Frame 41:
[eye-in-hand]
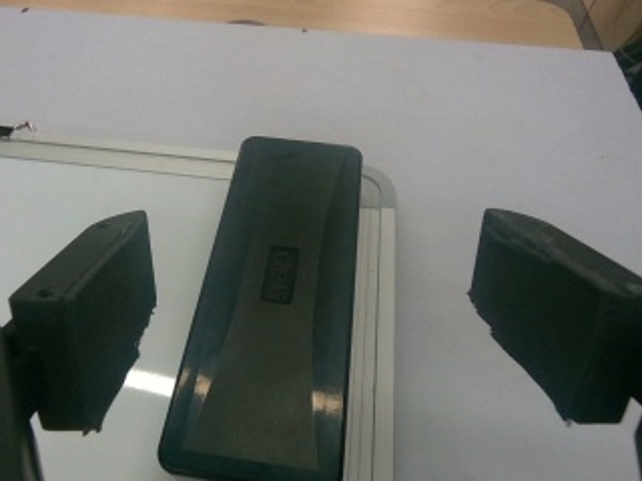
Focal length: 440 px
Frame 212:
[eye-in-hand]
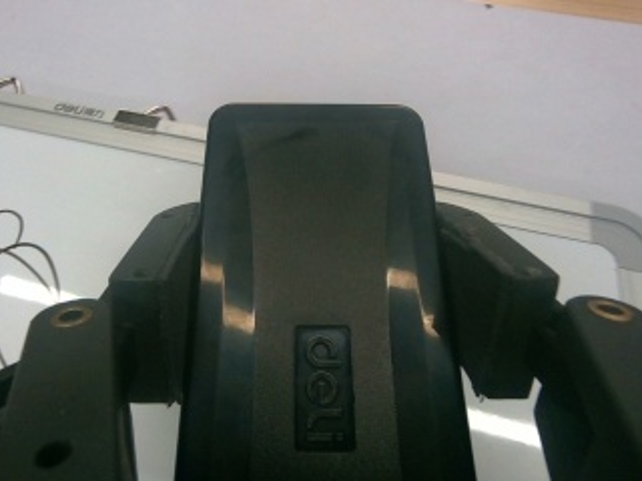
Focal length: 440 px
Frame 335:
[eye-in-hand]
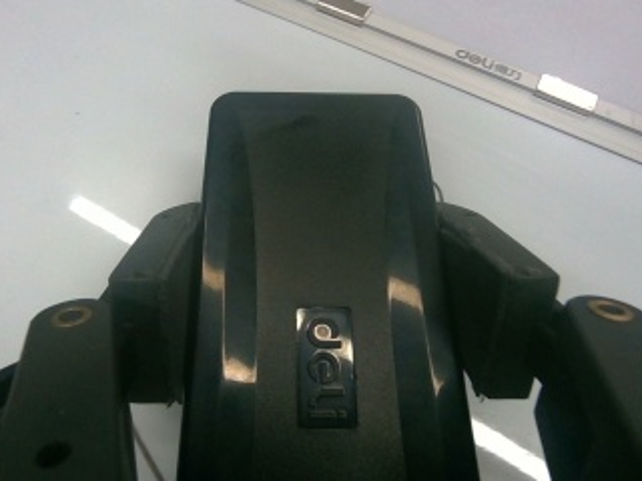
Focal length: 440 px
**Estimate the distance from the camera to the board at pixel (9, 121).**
around 12.7 centimeters

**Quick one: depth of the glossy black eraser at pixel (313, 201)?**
around 8.7 centimeters

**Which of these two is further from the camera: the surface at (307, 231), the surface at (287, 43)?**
the surface at (287, 43)

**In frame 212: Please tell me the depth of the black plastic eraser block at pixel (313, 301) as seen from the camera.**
around 7.8 centimeters

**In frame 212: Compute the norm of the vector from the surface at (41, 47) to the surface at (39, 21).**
around 2.2 centimeters

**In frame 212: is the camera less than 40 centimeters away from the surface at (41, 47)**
yep

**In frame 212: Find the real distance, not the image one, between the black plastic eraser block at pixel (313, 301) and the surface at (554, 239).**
around 12.6 centimeters

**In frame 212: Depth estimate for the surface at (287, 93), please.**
around 20.3 centimeters

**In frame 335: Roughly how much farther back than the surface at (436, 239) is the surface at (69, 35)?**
around 5.6 centimeters

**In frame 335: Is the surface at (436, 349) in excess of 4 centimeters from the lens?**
yep

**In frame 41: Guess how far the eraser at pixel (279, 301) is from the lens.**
around 14.1 centimeters

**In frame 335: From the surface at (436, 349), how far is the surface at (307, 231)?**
around 3.1 centimeters

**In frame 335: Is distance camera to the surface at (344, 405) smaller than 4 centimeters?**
nope

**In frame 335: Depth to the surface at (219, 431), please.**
around 6.8 centimeters

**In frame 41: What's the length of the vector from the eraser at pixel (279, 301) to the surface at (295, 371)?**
around 2.3 centimeters

